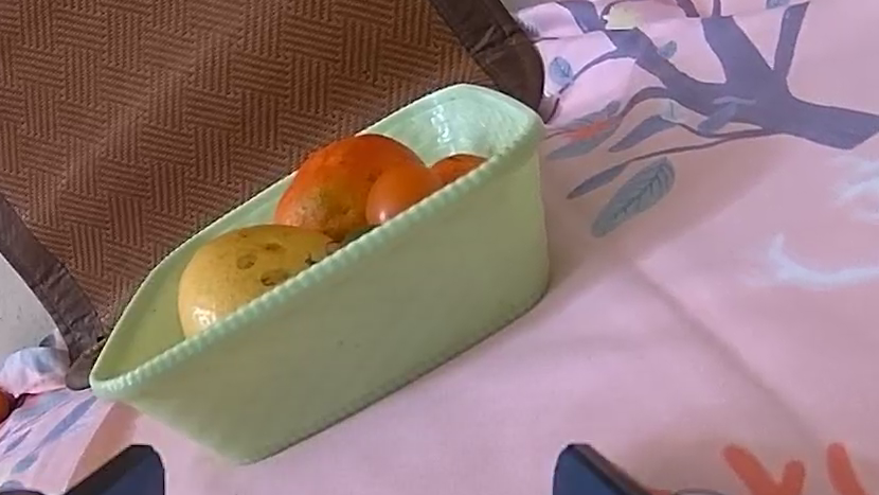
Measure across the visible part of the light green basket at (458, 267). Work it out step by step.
True size ≈ 14.6 cm
Edge pixels: (136, 406), (537, 165)
Size in pixels = sqrt((537 - 136)^2 + (406 - 165)^2) = 468 px
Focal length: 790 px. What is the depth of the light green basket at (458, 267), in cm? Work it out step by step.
Distance = focal length * true size / size in pixels = 790 * 14.6 / 468 = 24.6 cm
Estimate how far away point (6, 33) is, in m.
0.50
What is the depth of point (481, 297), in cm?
24.5
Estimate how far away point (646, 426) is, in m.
0.18
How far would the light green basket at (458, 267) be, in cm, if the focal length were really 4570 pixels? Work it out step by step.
Distance = focal length * true size / size in pixels = 4570 * 14.6 / 468 = 142.6 cm
